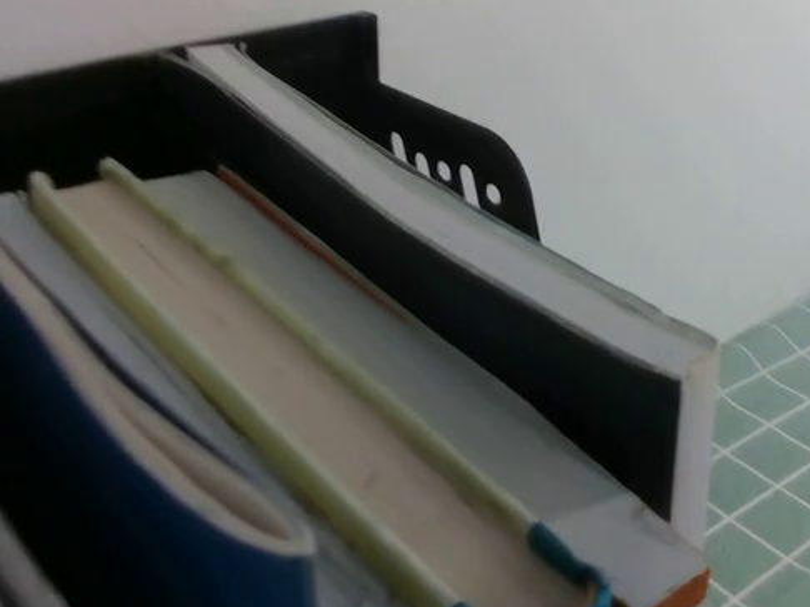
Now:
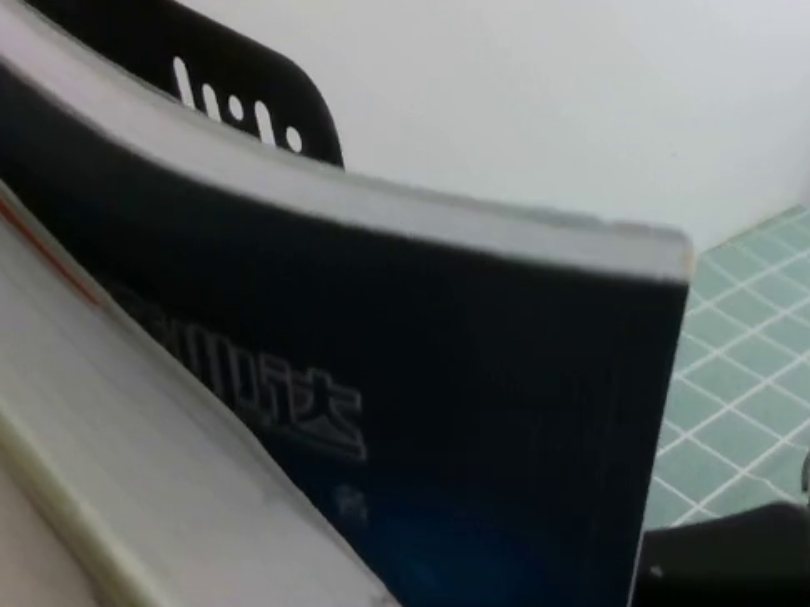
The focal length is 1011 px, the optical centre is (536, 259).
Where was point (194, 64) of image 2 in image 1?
[409, 137]
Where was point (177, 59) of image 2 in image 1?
[394, 133]
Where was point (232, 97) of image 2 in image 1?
[441, 162]
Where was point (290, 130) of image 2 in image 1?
[490, 186]
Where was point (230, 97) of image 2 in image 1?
[439, 162]
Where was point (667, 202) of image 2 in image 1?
[796, 236]
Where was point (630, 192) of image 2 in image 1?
[761, 228]
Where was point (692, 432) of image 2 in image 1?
out of view
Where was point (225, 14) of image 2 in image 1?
[422, 94]
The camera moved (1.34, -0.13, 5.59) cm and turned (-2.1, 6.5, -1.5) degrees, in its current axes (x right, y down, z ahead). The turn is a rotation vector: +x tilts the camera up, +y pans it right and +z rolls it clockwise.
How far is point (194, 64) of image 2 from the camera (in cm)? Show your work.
In image 1: (409, 137)
Lens distortion: small
With the camera's turn undone = (409, 137) rotated by (2.1, -6.5, 1.5) degrees = (293, 91)
Disparity in x = 293 - 194 = 99 px
Pixels from centre = 293 - 536 = -243 px
Depth = (focal length · move right - pixels from centre · move ahead) / disparity = (1011 · 1.34 - (-243) · 5.59) / 99 = (1354.74 - (-1358.37)) / 99 = 2713.11 / 99 = 27.4 cm
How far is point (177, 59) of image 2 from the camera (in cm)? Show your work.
In image 1: (394, 133)
Lens distortion: small
With the camera's turn undone = (394, 133) rotated by (2.1, -6.5, 1.5) degrees = (277, 87)
Disparity in x = 277 - 177 = 100 px
Pixels from centre = 277 - 536 = -259 px
Depth = (focal length · move right - pixels from centre · move ahead) / disparity = (1011 · 1.34 - (-259) · 5.59) / 100 = (1354.74 - (-1447.81)) / 100 = 2802.55 / 100 = 28.0 cm
